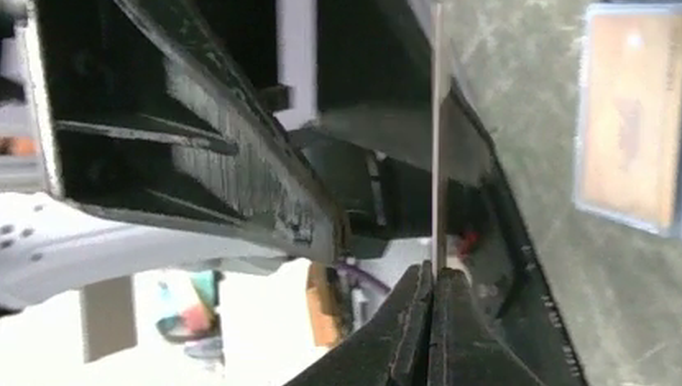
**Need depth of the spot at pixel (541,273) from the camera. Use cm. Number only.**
43.3

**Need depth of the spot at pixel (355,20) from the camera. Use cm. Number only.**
24.3

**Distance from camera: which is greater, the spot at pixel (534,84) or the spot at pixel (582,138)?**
spot at pixel (534,84)

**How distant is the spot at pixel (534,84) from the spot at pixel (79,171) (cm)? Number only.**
29.8

